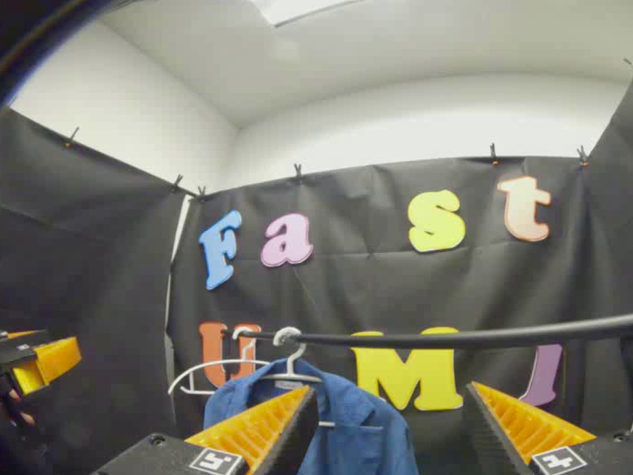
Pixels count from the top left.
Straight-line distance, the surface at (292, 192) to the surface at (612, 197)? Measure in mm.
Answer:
Close to 1259 mm.
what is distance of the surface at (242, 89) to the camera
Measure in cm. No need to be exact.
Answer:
Roughly 259 cm.
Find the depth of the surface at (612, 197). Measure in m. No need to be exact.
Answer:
Somewhere near 0.62 m.
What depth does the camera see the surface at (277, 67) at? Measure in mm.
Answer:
It's 2324 mm away.
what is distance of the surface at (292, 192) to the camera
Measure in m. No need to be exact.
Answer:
Close to 1.19 m.
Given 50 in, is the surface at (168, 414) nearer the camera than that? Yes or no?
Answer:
yes
